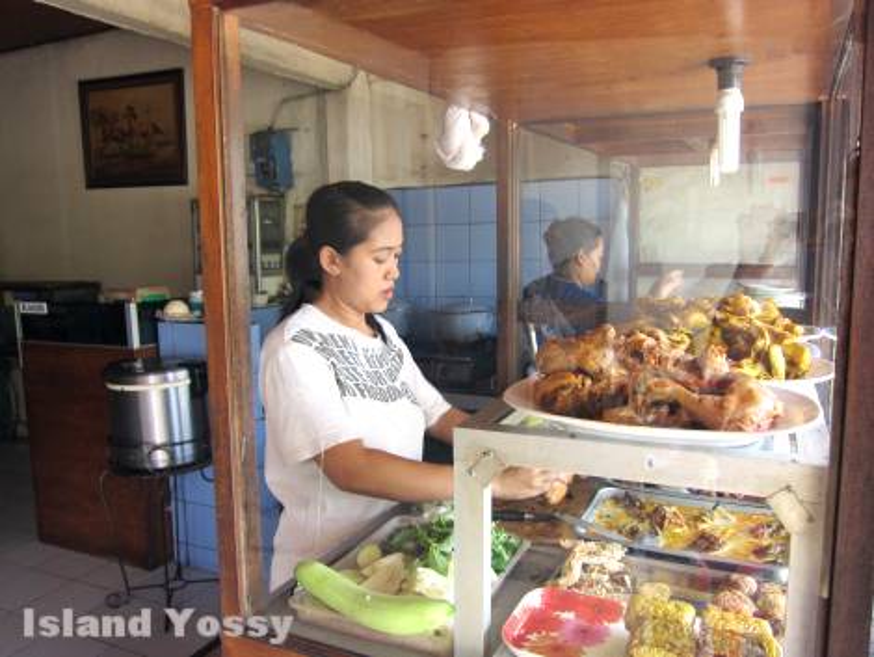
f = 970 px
* **depth order point 471,481 vs the green leafy garnish seen at 441,544 - farther:** green leafy garnish seen at 441,544
* **sensor-to-fried chicken piece seen at 715,408 distance (m):** 1.1
* **the white plate seen at 657,434 camera depth (m):** 1.1
